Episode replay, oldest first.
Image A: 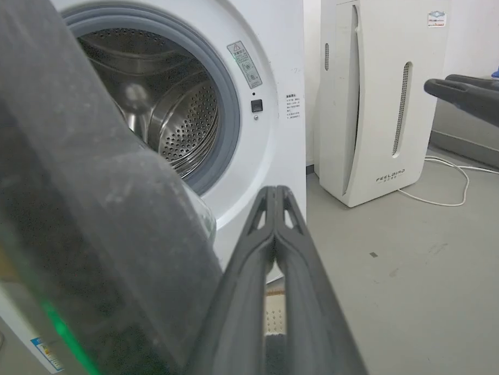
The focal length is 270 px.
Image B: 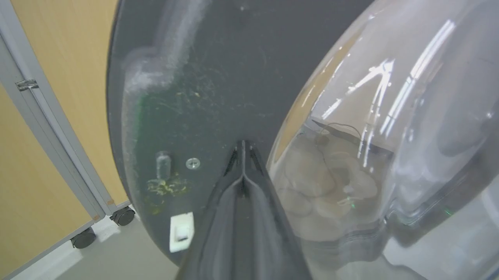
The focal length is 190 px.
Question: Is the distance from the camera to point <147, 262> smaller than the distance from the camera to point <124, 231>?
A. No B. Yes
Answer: B.

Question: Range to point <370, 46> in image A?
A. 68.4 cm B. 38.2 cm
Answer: A.

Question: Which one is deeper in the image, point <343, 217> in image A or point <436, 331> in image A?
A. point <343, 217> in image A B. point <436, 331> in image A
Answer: A.

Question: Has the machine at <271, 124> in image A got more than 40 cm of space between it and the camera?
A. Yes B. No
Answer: A.

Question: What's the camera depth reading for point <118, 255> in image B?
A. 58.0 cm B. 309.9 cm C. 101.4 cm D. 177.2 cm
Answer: A.

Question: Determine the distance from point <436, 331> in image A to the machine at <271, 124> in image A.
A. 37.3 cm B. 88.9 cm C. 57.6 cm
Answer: C.

